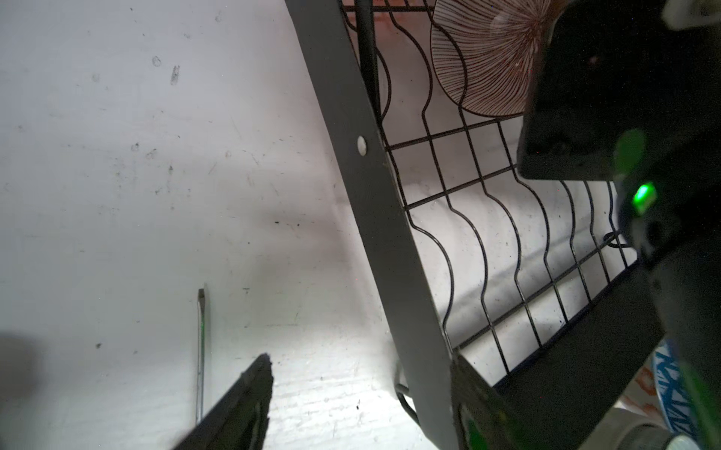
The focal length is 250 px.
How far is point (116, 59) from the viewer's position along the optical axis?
0.14m

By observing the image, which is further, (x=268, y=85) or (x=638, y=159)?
(x=268, y=85)

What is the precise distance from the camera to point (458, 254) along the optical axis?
190 millimetres

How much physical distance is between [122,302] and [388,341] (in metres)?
0.15

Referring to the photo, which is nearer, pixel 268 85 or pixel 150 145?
pixel 150 145

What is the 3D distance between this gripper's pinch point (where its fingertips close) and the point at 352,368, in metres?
0.07

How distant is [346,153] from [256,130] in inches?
2.59

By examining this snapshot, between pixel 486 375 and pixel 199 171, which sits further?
pixel 486 375

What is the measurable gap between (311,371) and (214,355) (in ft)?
0.18

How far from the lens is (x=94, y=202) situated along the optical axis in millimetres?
125

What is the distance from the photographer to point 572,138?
0.327 feet

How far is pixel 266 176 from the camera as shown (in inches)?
6.11

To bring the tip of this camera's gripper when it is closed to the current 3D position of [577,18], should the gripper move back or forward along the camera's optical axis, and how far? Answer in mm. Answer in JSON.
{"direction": "back", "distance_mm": 19}

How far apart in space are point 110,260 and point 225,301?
0.184 feet

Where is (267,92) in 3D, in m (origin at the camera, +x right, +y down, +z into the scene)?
(-0.059, -0.076, 0.162)

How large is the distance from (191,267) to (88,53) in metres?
0.12

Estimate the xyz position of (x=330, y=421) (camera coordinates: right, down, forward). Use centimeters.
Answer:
(-1.7, 11.2, 15.0)

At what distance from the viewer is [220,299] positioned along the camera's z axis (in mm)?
138

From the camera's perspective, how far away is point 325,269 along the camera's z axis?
161 millimetres

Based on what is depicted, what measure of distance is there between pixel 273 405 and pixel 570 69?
0.638ft

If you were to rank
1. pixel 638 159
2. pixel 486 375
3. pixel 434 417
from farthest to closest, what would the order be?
pixel 486 375, pixel 434 417, pixel 638 159

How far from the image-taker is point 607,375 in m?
0.15

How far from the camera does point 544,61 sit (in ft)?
0.28

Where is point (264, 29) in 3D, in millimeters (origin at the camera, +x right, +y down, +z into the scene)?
(-62, -117, 167)

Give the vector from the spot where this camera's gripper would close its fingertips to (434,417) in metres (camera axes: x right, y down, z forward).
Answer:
(0.038, 0.039, 0.029)

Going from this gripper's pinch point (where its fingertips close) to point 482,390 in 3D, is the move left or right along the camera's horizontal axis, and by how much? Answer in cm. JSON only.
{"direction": "right", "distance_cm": 3.7}

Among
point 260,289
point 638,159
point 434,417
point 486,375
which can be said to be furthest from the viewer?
point 486,375
